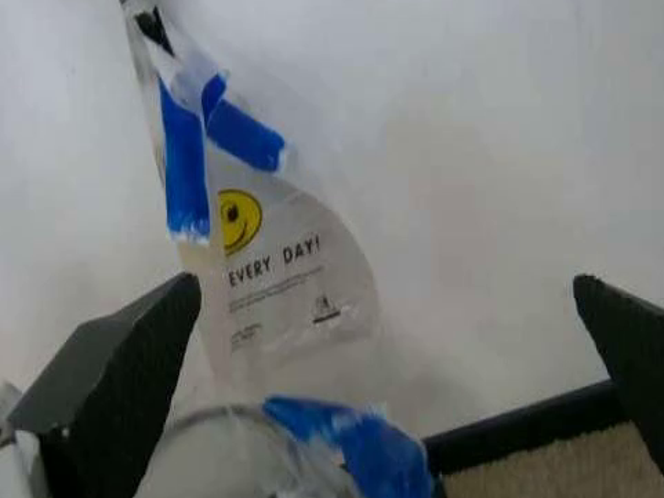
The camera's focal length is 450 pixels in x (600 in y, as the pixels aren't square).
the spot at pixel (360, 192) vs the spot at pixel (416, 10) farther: the spot at pixel (360, 192)
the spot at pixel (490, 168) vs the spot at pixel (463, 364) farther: the spot at pixel (463, 364)
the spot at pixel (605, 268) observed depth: 0.489 meters
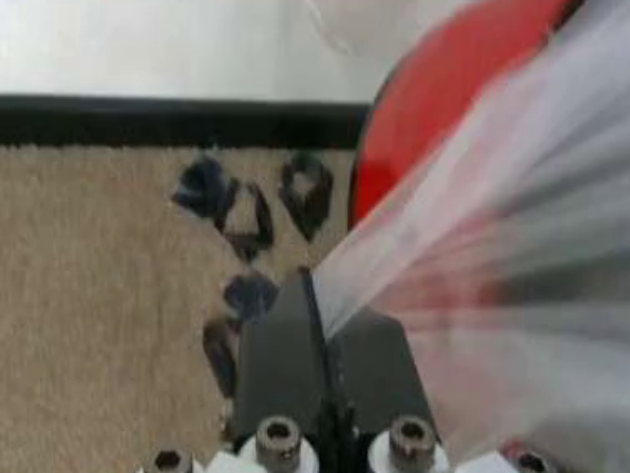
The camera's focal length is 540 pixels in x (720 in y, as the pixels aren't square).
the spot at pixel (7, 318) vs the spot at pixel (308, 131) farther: the spot at pixel (308, 131)
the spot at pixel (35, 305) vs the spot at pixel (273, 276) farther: the spot at pixel (273, 276)
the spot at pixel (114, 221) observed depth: 0.507 meters
